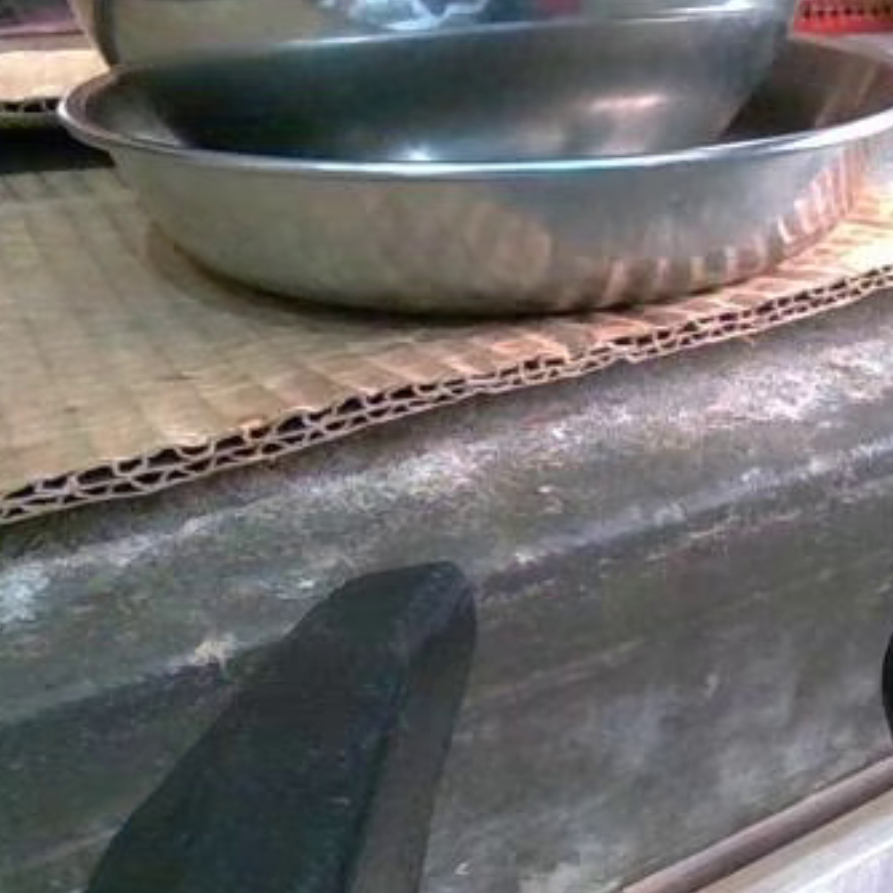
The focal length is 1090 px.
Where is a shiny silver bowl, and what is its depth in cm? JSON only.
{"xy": [338, 225], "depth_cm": 16.1}
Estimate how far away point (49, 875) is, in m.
0.122
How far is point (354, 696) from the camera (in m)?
0.075
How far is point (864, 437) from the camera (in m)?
0.166
